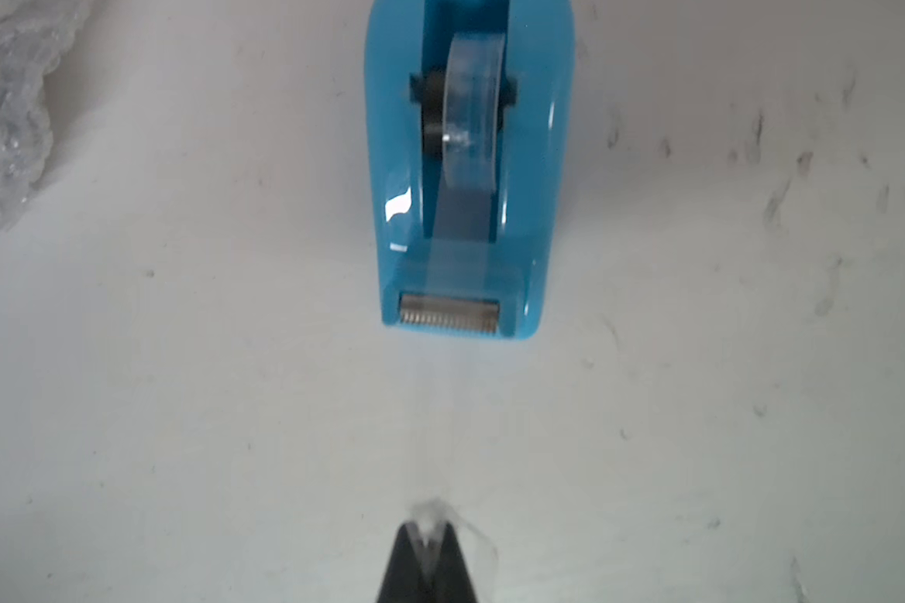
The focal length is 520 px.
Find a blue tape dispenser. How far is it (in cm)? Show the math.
Location: (473, 16)
Endpoints: (368, 137), (563, 148)
Apparent size = √((563 - 368)² + (148 - 137)²) = 195 px
True size ≈ 5.3 cm
Distance = focal length × true size / apparent size = 520 × 5.3 / 195 = 14.1 cm
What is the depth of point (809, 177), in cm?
15.7
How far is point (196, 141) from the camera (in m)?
0.189
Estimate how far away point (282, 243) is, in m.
0.184
